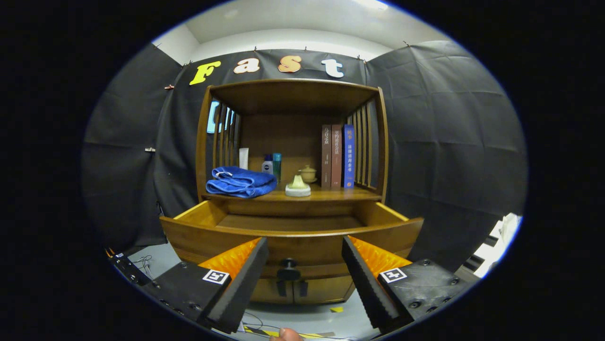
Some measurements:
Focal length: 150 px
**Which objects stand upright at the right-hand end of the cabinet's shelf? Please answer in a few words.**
A row of books

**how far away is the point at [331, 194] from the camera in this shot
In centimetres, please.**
46.4

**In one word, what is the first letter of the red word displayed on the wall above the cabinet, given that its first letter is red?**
Yellow

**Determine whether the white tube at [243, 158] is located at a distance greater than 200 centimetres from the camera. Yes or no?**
no

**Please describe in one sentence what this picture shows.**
A wide-angle view shows a two-jawed gripper in front of a wooden cabinet with an open drawer and a shelf holding a folded cloth, books and several small items, with dark curtains and decorative letters behind it.

